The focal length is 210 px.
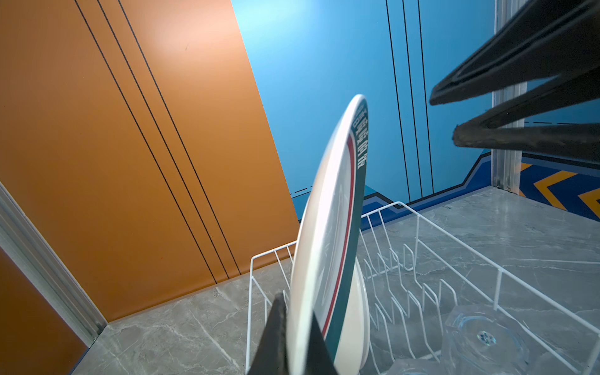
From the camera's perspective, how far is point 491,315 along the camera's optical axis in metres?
0.228

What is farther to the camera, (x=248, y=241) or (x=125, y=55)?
(x=248, y=241)

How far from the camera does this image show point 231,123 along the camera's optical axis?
48.4 cm

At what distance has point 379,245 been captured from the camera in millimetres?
529

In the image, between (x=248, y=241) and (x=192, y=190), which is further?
(x=248, y=241)

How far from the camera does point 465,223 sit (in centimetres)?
51.4

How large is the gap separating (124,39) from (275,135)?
344 millimetres

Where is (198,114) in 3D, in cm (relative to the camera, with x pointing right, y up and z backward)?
(-22.8, 15.3, -46.6)

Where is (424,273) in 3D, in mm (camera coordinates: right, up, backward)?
(243, -157, -427)

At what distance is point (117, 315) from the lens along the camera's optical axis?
0.583 metres

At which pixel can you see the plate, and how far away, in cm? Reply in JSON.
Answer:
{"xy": [327, 228], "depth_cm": 7.7}

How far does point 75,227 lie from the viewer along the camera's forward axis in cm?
49.4

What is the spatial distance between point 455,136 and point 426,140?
0.508 meters

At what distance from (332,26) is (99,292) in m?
0.859

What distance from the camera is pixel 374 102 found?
524 mm

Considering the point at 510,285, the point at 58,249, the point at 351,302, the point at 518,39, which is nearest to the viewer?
the point at 518,39

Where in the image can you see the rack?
(503, 270)

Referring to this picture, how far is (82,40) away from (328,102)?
51.1 cm

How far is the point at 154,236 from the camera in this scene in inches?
21.01
